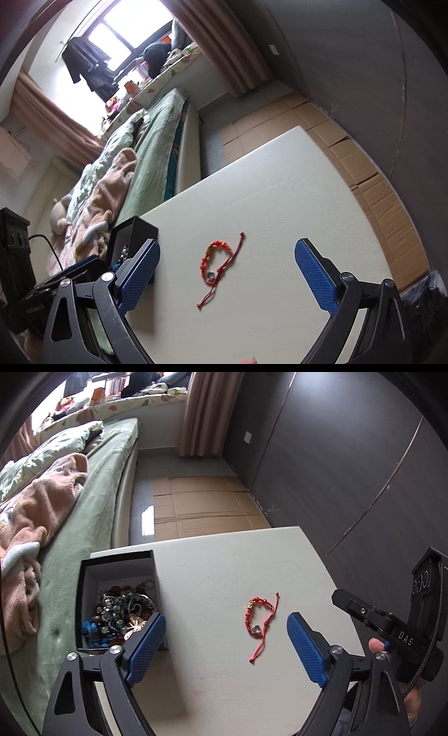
distance from camera to the bed near <93, 528> ... 27.6 cm
distance from camera to the cream tabletop near <224, 567> ... 27.9 cm
distance from camera to the open black box near <83, 596> ... 15.8 cm
